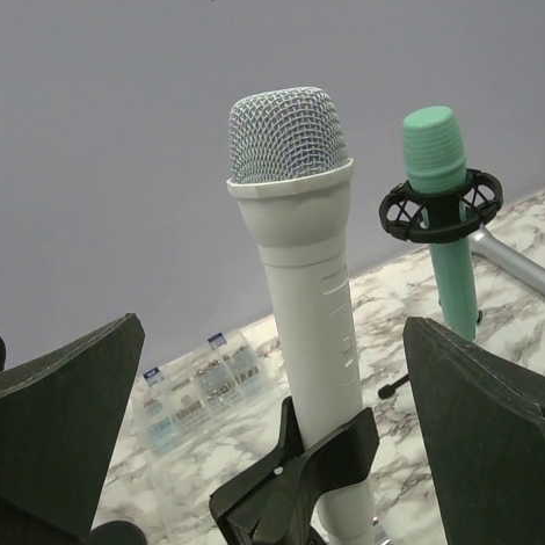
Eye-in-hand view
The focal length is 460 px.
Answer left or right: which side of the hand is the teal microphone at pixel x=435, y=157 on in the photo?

right

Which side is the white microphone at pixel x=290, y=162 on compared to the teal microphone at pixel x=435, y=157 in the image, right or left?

left

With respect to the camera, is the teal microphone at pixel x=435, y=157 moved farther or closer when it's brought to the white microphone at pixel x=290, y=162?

closer

